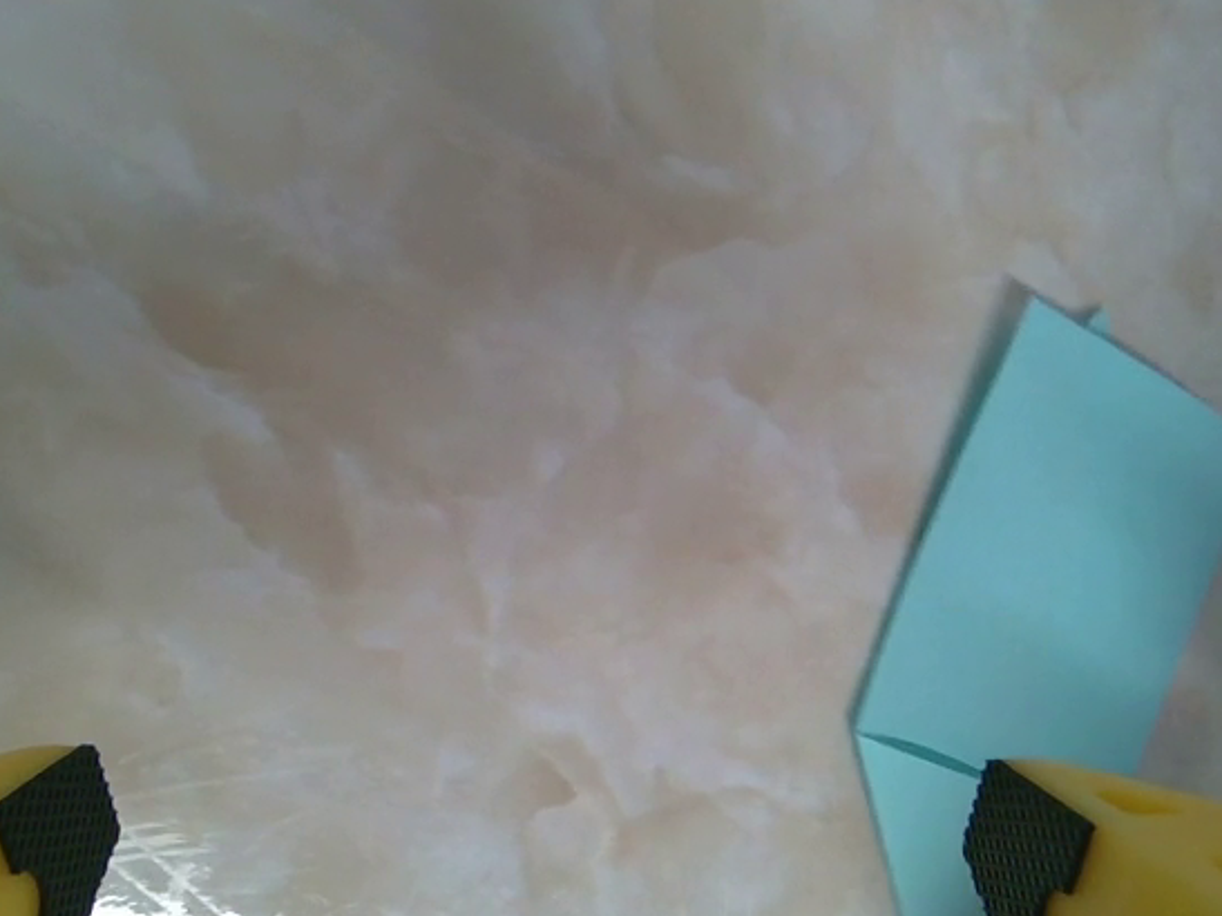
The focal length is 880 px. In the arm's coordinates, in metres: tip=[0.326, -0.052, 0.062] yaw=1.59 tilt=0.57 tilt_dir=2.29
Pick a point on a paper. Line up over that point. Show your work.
Paper: at (1055, 581)
Where the gripper would land: (400, 666)
Gap right in the picture ≈ 0.154 m
Gap up in the picture ≈ 0.000 m
Picture right, in the arm's axes = (cos(yaw), sin(yaw)) = (cos(1.59), sin(1.59)) = (-0.019, 1.000)
Picture up, in the arm's axes = (-sin(yaw), cos(yaw)) = (-1.000, -0.019)
Move = gap right × picture right + gap up × picture up = 0.154 × (-0.019, 1.000) + 0.000 × (-1.000, -0.019) = (-0.003, 0.154) m
Target = tip + move = (0.326, -0.052) + (-0.003, 0.154) = (0.323, 0.102) m
Length of the move = √((-0.003)² + 0.154²) = 0.154 m
Lined up to begin with (within 0.02 m)? 0.154 ≥ 0.02, so no
